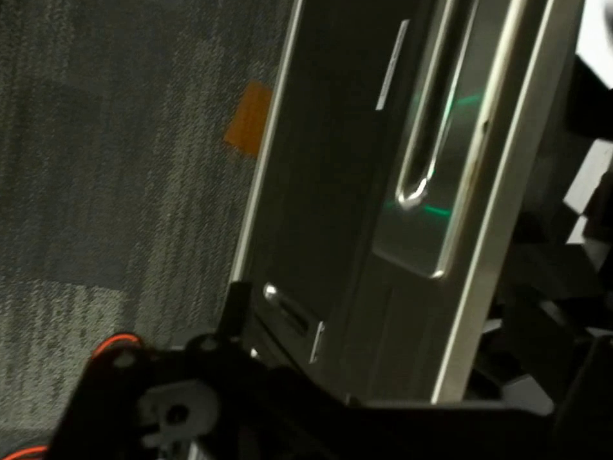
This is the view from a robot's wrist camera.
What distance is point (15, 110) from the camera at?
770 millimeters
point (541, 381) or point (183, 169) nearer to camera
point (541, 381)
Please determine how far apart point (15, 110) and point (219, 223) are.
403 millimeters
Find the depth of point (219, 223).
957 millimeters
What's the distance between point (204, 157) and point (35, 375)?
523 millimeters
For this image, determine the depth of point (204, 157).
914 millimeters
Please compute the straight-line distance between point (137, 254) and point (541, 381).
860 millimeters
